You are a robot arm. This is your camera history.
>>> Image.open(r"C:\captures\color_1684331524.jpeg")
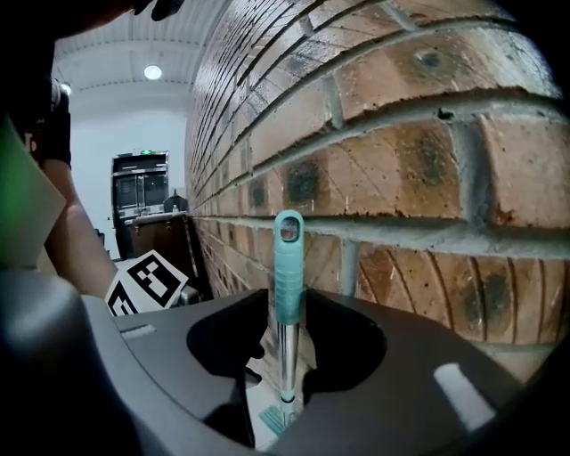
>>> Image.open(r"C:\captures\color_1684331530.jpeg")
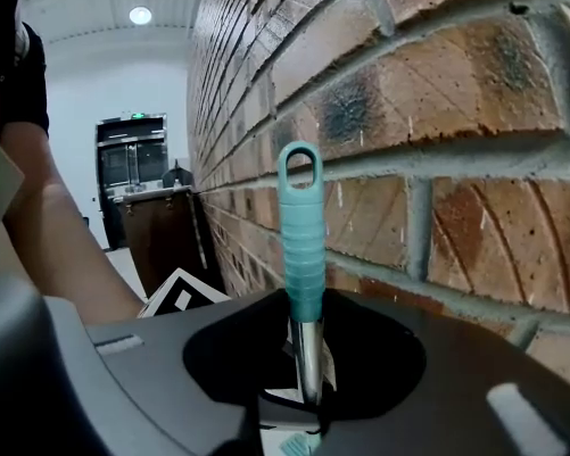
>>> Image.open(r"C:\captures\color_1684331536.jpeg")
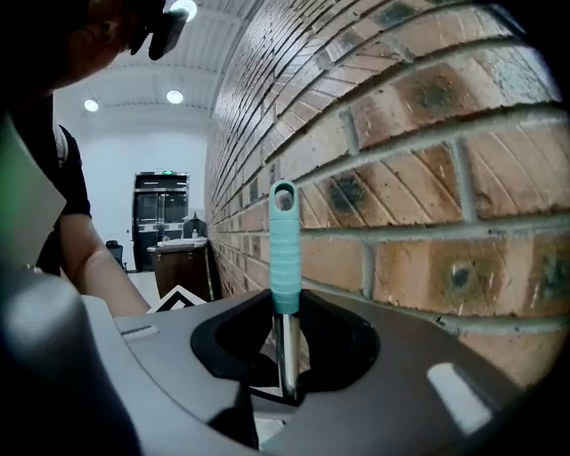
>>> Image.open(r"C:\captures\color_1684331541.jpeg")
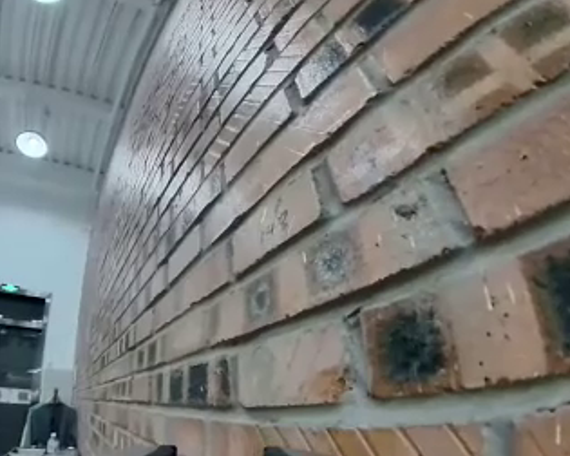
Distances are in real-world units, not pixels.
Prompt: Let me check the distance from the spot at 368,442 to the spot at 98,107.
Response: 5.348 m.

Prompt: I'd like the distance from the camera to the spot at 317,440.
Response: 0.134 m.

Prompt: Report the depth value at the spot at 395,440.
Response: 0.107 m.

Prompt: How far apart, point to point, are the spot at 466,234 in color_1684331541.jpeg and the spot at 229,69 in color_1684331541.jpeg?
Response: 0.445 m.

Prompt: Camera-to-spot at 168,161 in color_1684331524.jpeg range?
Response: 3.158 m.

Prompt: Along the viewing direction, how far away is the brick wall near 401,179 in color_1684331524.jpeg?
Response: 0.052 m.

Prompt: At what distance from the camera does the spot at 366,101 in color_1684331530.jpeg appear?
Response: 0.066 m.

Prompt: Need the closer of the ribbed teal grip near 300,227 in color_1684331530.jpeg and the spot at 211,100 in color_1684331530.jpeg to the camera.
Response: The ribbed teal grip near 300,227 in color_1684331530.jpeg.

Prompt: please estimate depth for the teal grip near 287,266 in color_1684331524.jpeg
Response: 0.109 m.

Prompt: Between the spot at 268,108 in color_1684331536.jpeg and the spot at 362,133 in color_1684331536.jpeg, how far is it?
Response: 0.232 m.

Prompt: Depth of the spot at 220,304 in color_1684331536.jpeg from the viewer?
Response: 0.070 m.

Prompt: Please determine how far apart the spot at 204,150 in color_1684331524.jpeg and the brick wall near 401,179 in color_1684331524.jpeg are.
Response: 0.559 m.

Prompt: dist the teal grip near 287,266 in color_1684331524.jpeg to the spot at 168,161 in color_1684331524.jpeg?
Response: 5.215 m.

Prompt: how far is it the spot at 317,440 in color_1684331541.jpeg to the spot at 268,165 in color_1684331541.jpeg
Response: 0.233 m.

